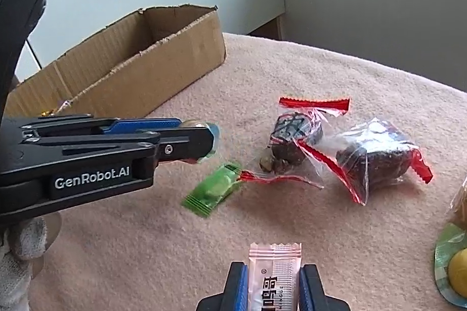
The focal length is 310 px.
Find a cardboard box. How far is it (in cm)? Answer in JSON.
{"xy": [145, 57], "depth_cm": 23.2}
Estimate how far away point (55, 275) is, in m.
0.172
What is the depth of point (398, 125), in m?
0.223
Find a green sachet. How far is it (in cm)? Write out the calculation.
Pixel: (215, 187)
Edge pixels: (191, 211), (239, 166)
Apparent size = sqrt((239 - 191)^2 + (211 - 166)^2) = 66 px
Real size: about 4.5 cm
Depth = focal length * real size / apparent size = 310 * 4.5 / 66 = 21.1 cm
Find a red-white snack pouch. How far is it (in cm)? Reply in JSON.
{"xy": [274, 265], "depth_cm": 11.6}
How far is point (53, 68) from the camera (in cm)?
29.1
